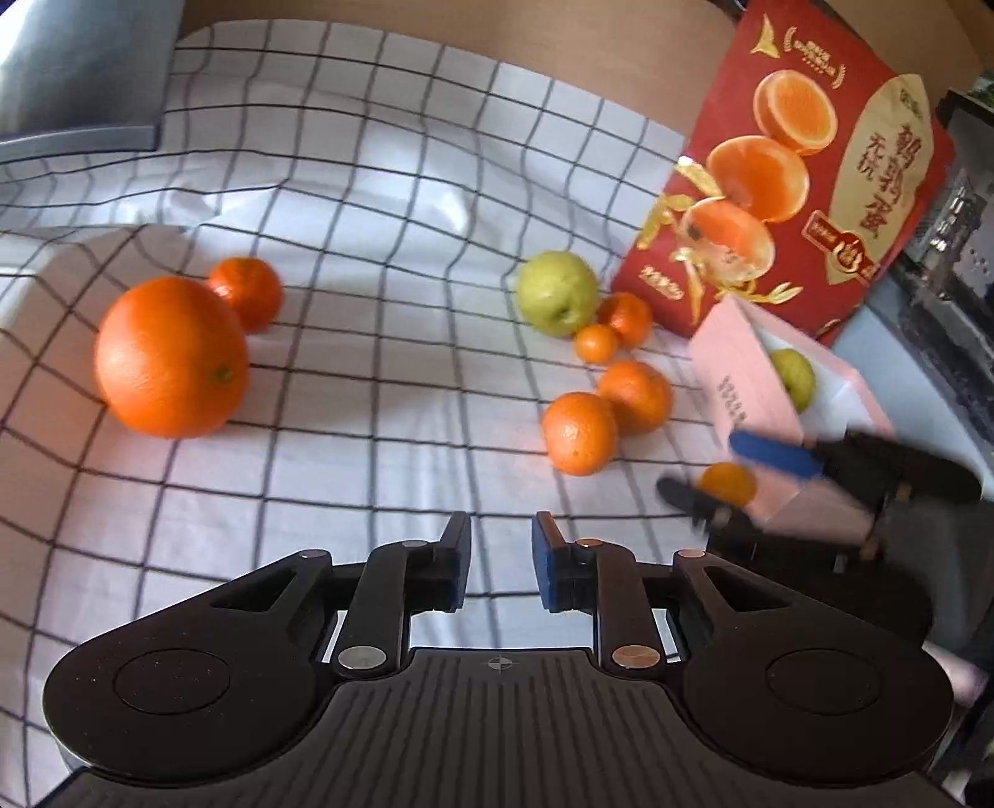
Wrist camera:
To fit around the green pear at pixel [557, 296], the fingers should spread 6 cm.
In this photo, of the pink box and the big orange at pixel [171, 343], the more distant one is the pink box.
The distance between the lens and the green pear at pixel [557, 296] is 29 cm.
